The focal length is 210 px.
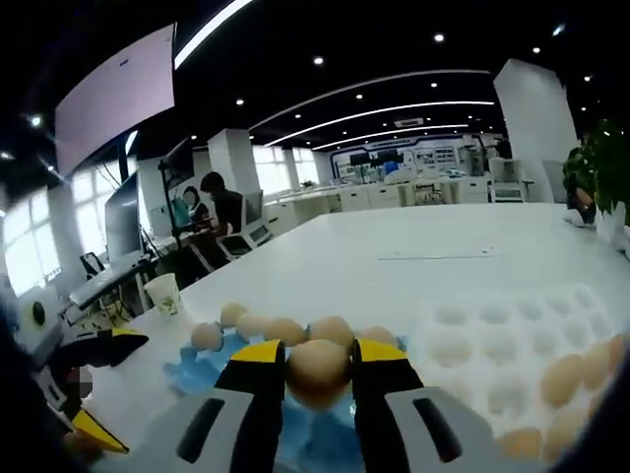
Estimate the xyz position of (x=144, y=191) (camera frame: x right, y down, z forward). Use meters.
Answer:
(-3.737, -1.136, 3.188)

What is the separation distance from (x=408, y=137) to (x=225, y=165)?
17.167ft

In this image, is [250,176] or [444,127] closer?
[250,176]

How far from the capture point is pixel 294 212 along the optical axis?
3.23 metres

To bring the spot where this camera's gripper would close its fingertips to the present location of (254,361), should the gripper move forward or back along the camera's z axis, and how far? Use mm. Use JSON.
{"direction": "back", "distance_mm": 50}

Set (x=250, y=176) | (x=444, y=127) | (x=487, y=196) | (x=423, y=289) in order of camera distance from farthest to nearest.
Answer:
(x=444, y=127) > (x=250, y=176) > (x=487, y=196) > (x=423, y=289)

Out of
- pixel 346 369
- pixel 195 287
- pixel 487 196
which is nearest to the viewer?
pixel 346 369

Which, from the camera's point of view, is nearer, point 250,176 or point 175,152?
point 175,152

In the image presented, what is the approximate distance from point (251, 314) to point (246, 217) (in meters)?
1.82

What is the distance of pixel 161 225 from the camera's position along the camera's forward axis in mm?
3232

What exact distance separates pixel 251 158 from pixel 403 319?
15.885ft

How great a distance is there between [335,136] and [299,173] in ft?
5.39

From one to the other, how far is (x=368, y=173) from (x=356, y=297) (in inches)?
234.10

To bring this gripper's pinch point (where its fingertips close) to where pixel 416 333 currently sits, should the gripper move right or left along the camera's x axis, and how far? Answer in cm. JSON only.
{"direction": "right", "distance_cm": 8.3}

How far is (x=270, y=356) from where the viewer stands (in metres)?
0.08

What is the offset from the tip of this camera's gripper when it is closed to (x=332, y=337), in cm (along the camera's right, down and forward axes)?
(0.1, 2.7, 4.3)

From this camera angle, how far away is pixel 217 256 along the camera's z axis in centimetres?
191.9

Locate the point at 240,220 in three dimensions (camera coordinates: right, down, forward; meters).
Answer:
(-0.726, -0.227, 1.844)

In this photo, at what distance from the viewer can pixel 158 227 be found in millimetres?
3211

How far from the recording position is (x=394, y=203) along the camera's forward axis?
2.48 m

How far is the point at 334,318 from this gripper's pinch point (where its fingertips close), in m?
0.06

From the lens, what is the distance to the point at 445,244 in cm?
42.1

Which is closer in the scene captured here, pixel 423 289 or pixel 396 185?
pixel 423 289

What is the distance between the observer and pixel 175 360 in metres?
0.22

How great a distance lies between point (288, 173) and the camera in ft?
18.82

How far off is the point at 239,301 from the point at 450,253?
43.9 cm

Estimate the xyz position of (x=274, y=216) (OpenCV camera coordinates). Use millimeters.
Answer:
(-741, -474, 3420)
